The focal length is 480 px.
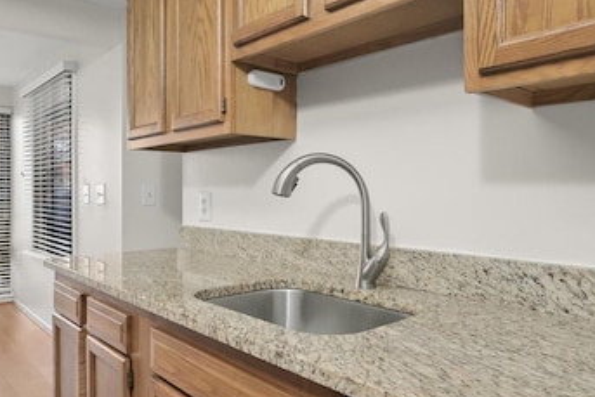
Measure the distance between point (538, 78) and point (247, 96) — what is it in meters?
0.95

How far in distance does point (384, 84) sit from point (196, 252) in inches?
44.5

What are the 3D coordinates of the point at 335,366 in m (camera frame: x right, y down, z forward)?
(0.06, 0.27, 0.78)

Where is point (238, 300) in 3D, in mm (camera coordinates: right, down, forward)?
(-181, 302, 1416)

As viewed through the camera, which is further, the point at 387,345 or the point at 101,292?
the point at 101,292

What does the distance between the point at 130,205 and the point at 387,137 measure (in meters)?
2.06

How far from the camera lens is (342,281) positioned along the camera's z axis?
1485 mm

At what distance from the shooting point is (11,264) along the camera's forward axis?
4821mm

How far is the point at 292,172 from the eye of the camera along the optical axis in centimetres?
132

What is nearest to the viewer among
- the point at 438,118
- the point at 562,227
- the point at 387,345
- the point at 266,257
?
the point at 387,345

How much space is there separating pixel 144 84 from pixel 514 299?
155 cm

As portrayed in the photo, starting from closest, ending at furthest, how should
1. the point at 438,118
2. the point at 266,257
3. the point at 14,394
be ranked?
the point at 438,118 < the point at 266,257 < the point at 14,394

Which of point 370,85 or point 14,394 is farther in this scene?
point 14,394

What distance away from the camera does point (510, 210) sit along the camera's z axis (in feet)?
4.08

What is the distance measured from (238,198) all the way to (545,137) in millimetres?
1184

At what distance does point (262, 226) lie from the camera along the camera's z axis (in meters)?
1.91

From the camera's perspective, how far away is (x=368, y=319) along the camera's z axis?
1.30 meters

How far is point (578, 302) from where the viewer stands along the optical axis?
3.66 feet

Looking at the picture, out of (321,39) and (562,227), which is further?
(321,39)

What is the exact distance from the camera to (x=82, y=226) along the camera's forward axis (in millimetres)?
3546

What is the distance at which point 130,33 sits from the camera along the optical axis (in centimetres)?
203

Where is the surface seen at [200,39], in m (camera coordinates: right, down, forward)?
(-0.35, -0.56, 1.65)

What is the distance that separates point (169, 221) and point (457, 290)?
2.26 meters
